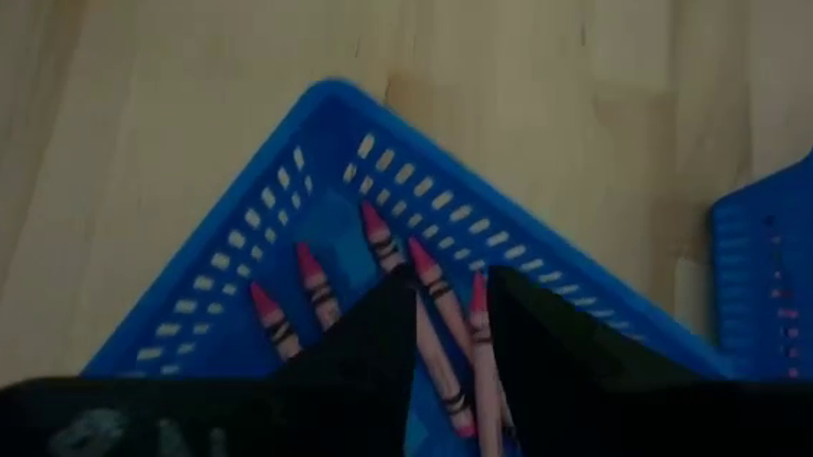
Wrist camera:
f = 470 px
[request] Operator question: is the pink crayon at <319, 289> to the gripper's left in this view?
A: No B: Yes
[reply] B: Yes
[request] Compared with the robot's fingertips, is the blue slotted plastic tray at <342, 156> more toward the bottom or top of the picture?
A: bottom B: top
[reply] B: top
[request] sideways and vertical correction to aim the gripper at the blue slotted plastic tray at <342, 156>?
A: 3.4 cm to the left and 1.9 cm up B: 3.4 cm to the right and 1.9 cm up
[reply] A: 3.4 cm to the left and 1.9 cm up
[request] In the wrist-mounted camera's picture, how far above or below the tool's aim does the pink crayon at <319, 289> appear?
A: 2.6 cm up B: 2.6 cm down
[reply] B: 2.6 cm down
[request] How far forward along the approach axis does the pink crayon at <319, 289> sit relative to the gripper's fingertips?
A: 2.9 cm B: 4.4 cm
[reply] B: 4.4 cm
